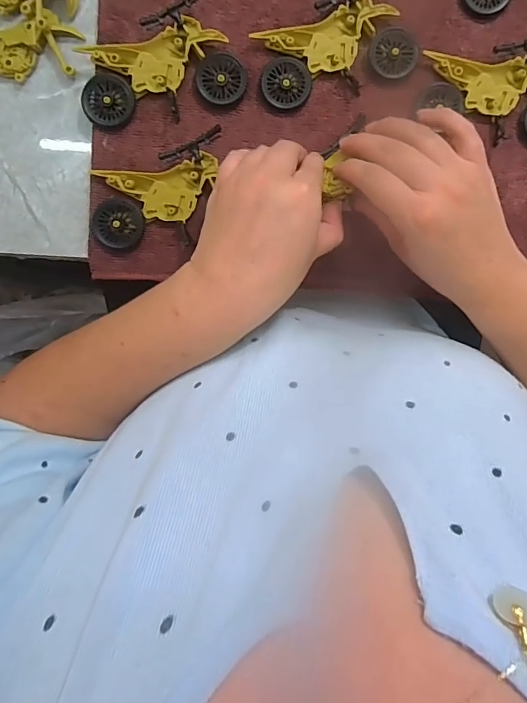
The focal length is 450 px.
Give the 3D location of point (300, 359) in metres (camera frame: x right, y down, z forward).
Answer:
(0.023, 0.001, 0.274)

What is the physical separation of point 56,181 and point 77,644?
0.927 feet

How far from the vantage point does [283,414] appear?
0.248 metres

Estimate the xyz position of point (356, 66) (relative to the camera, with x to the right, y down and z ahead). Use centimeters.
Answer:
(7.0, -21.5, 29.4)

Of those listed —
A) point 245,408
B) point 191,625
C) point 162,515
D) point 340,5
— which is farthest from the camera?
point 340,5

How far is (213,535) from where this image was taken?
203 mm

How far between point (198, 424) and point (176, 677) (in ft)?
0.316

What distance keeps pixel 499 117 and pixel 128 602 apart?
0.368 metres

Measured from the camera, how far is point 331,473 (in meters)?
0.229

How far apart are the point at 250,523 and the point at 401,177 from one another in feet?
0.651

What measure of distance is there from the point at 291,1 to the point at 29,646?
15.39 inches

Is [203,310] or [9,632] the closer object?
[9,632]

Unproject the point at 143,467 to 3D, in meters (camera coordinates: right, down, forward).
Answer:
(-0.058, 0.052, 0.238)

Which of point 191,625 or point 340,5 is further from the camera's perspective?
point 340,5

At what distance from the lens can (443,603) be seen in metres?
0.191

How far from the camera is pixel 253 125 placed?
12.11 inches

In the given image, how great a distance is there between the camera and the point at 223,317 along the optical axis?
249 millimetres

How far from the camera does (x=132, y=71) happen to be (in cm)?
29.1

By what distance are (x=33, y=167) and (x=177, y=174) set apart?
0.374 feet

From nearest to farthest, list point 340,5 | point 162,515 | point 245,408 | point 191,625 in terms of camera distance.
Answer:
point 191,625, point 162,515, point 245,408, point 340,5

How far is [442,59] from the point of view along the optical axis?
0.288 m

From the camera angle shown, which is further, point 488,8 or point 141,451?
point 488,8

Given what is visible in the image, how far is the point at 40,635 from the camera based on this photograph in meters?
0.195
